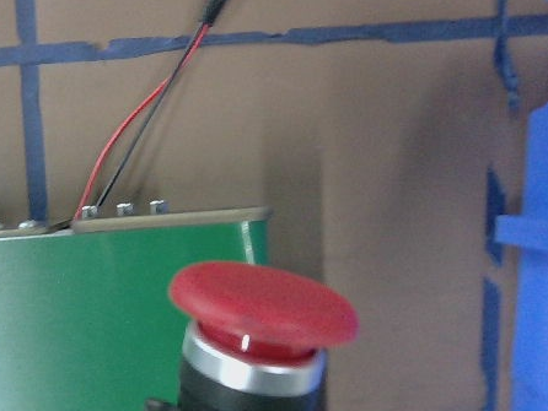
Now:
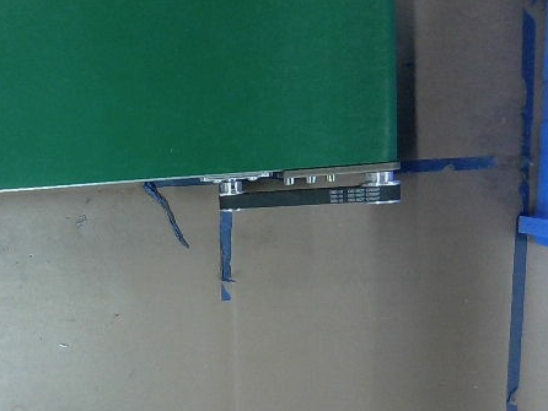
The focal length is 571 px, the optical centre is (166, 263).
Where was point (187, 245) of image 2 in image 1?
out of view
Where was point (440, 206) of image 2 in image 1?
out of view
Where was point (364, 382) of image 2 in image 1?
out of view
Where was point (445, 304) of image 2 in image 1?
out of view
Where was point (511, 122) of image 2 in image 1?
out of view
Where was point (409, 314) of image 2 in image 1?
out of view
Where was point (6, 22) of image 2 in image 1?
out of view
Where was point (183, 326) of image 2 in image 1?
out of view
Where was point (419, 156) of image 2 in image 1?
out of view
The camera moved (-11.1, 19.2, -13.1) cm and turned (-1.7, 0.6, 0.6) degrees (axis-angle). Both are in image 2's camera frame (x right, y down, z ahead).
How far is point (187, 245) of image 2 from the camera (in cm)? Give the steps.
Same point in image 1: out of view, so can't triangulate
Estimated depth ≈ 47.2 cm
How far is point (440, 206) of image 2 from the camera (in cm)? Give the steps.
Same point in image 1: out of view, so can't triangulate
Estimated depth ≈ 46.2 cm
